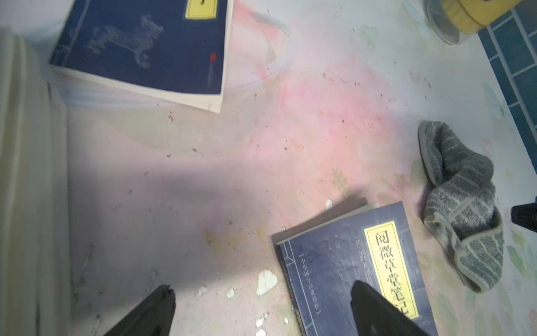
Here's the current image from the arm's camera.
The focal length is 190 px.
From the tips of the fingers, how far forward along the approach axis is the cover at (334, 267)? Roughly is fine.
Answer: 6 centimeters
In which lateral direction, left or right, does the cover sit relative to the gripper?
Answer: Right
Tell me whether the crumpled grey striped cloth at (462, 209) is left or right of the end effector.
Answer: Right
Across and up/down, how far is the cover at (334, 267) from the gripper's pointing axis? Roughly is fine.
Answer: Right 7 centimeters, down 6 centimeters
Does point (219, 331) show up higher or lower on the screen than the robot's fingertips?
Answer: Lower
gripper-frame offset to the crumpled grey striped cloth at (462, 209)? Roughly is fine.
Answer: Right 24 centimeters, down 4 centimeters, forward 12 centimeters
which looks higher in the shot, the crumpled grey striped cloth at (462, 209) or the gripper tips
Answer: The crumpled grey striped cloth at (462, 209)
